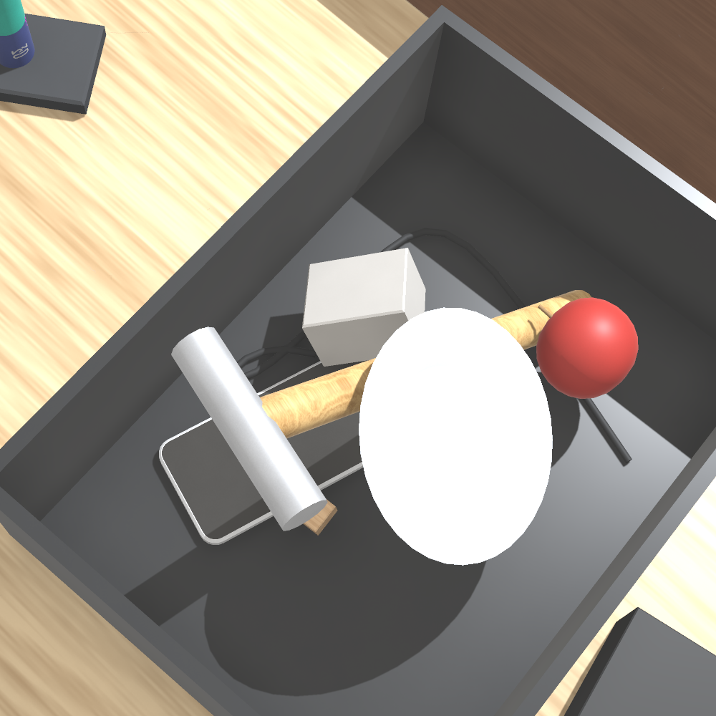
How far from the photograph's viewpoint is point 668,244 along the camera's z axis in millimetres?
826

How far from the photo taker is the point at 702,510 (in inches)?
32.87

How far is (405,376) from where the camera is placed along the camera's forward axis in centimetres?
72.8

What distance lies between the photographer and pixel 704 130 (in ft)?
4.344

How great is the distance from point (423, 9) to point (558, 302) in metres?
0.791

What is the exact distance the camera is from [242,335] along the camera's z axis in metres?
0.854

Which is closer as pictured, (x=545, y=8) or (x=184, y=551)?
(x=184, y=551)

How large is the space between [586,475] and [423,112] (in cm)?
27.1

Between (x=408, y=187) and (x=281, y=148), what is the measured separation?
0.091m

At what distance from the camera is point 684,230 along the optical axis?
80.4 cm

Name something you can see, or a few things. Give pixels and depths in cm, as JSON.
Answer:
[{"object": "block", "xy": [360, 304], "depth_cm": 79.5}, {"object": "plate", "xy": [455, 436], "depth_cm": 74.9}]

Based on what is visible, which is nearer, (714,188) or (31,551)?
(31,551)

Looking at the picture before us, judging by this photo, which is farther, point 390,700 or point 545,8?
point 545,8

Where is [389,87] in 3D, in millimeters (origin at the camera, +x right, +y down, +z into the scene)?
(19, -165, 806)

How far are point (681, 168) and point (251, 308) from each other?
0.695m

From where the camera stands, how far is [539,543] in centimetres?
81.8

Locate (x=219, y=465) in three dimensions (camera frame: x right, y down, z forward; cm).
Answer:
(-8.5, 6.6, 81.4)

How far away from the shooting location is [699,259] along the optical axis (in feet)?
2.676
